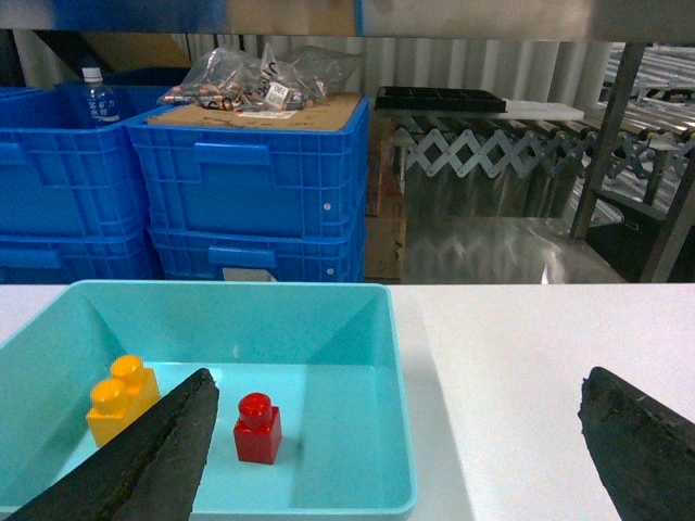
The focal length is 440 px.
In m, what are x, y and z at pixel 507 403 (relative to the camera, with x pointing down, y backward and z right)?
(0.133, -0.438, 0.155)

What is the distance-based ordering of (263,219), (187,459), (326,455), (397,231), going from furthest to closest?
(397,231)
(263,219)
(326,455)
(187,459)

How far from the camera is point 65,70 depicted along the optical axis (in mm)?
1390

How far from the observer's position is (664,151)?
153.5cm

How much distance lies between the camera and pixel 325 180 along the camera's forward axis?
0.61 m

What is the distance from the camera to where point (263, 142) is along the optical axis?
0.59m

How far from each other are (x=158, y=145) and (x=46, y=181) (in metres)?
0.16

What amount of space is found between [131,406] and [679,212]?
113.4cm

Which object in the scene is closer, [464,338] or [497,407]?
[497,407]

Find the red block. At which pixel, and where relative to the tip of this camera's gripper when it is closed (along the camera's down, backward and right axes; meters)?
[257,429], offset (0.104, -0.250, -0.086)

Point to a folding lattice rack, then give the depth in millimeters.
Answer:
(490, 147), 1514 millimeters

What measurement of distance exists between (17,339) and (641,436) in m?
0.43

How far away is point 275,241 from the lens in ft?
2.15

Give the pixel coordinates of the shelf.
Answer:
(498, 17)

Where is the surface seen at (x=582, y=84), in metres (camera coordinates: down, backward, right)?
(-0.893, -2.055, 1.085)

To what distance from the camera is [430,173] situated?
153.7 cm

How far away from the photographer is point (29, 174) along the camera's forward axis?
1.950 feet

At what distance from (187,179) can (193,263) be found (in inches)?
5.44

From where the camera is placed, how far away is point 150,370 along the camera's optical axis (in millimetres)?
402

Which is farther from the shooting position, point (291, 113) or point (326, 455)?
point (291, 113)

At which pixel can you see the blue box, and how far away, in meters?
[396,357], 0.337 meters

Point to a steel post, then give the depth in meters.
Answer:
(610, 135), 1.243 meters
